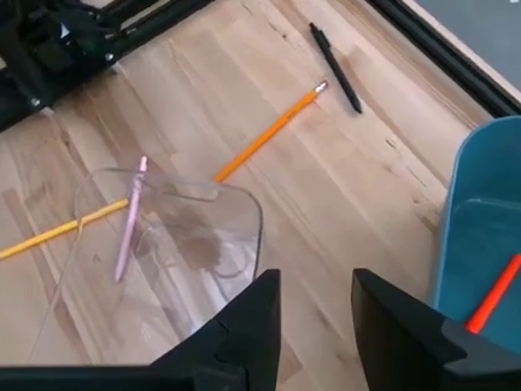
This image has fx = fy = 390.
I can touch the red-orange pen @ <493, 293> with my fingertips by moving 7.4 inches right, 5.5 inches down and 8.8 inches forward.
The forward distance from the fingertips along the gripper's pointing direction to the blue bin @ <457, 241> is 10.3 inches.
The lateral correction needed for the blue bin @ <457, 241> is to the right.
